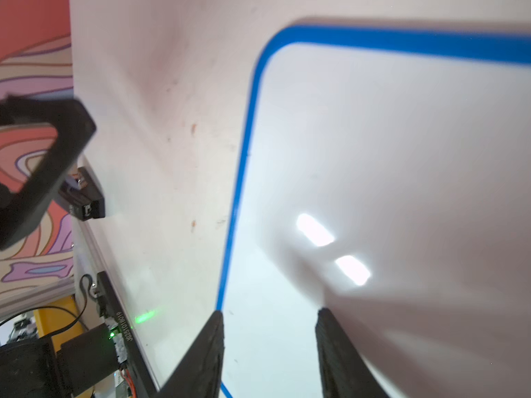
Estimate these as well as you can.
> If I want the fingers aimed exactly at the blue-rimmed board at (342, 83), how do I shift them without going forward in cm?
right: 2.4 cm, up: 8.3 cm
> Question for the scene: gripper goes 4 cm ahead in its facing direction — is the blue-rimmed board still beyond it?
no
